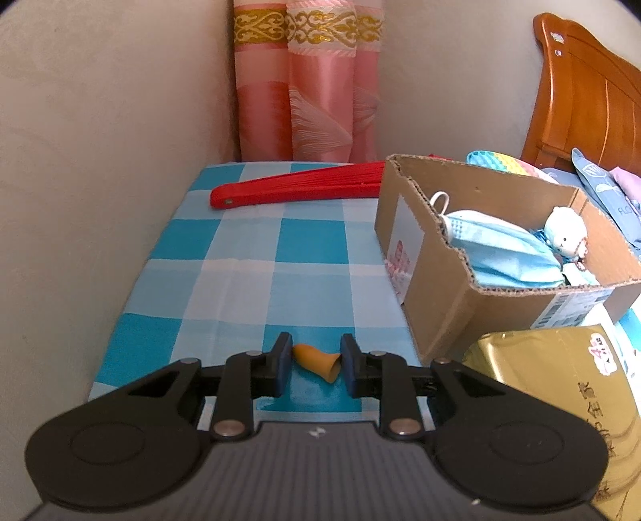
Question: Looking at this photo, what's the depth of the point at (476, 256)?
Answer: 0.141 m

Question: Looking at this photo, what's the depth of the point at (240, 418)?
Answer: 0.061 m

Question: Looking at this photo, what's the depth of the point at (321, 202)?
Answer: 0.277 m

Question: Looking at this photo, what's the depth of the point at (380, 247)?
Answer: 0.232 m

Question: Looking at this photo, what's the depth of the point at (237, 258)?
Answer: 0.218 m

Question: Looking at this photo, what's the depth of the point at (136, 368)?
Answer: 0.147 m

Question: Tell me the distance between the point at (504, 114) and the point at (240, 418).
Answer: 1.208 m

